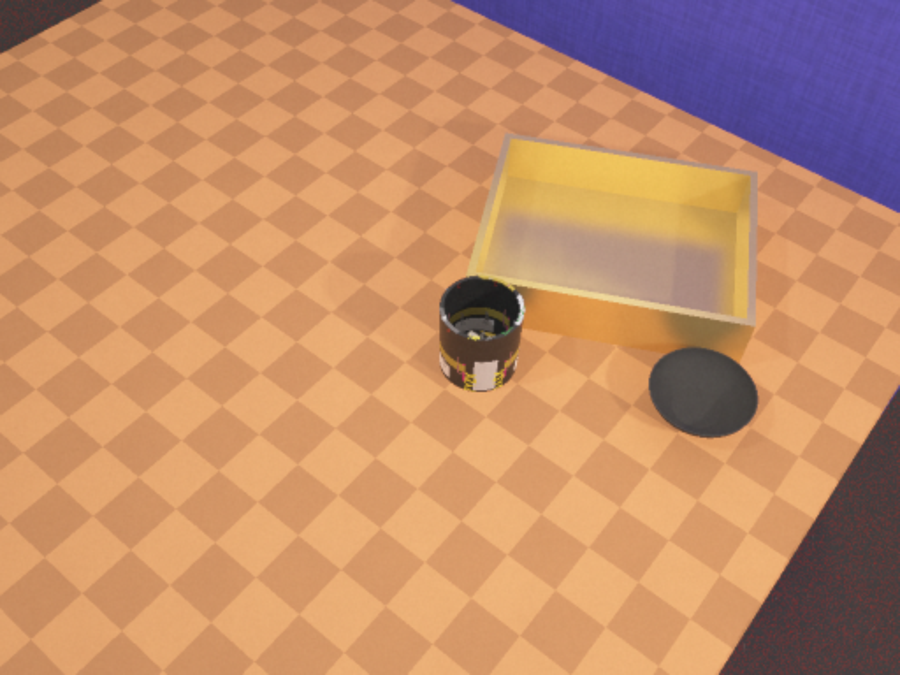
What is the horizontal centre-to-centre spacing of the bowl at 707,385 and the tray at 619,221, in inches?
6.9
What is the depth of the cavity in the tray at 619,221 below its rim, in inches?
1.9
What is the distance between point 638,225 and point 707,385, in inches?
7.6
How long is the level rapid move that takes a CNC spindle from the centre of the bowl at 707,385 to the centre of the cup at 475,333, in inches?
7.5
